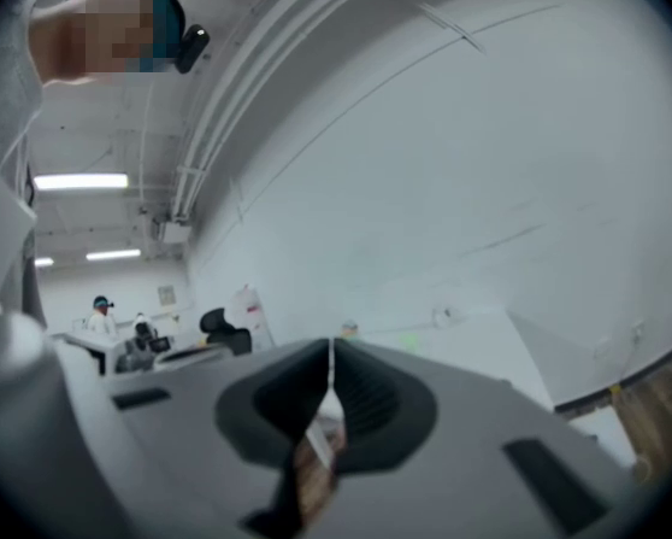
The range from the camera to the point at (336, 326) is 44.4 in.
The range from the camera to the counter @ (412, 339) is 32.8 in.
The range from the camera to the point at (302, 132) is 37.5 in.
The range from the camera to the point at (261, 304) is 63.8 in.
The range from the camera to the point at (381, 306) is 36.4 in.
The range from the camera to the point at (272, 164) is 46.0 in.
